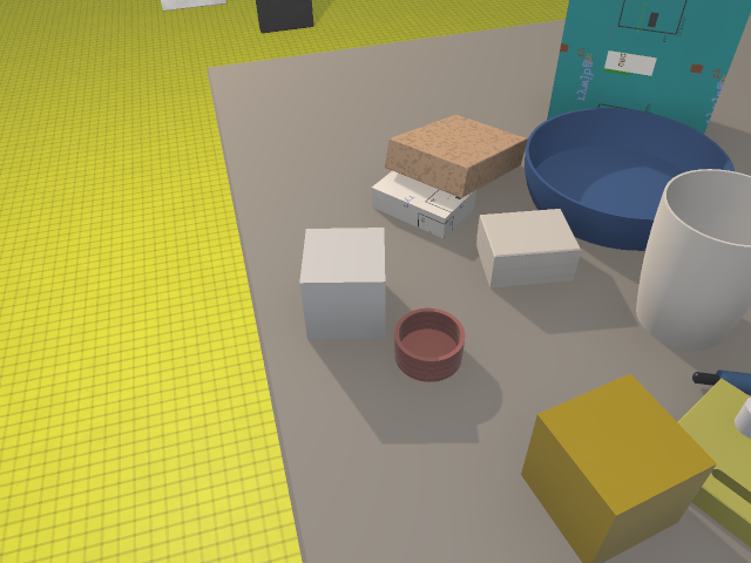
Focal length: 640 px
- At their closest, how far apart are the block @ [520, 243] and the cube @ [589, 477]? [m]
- 0.10m.
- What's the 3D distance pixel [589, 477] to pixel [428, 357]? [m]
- 0.11m.
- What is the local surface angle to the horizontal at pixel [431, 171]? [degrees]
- 76°.
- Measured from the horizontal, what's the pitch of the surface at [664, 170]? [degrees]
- 0°.
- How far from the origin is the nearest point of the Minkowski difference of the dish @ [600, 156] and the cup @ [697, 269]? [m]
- 0.02m.
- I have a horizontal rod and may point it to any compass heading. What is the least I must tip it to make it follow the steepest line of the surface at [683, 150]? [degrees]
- 76°.
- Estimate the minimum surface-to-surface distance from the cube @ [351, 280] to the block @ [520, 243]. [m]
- 0.06m.
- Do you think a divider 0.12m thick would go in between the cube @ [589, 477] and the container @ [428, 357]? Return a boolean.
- False
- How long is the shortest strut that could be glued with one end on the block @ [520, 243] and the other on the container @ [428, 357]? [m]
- 0.04m.
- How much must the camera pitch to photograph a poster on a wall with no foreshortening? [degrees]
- 44°.
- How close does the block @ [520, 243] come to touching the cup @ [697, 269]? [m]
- 0.03m.
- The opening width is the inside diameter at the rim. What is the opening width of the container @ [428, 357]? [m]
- 0.03m.
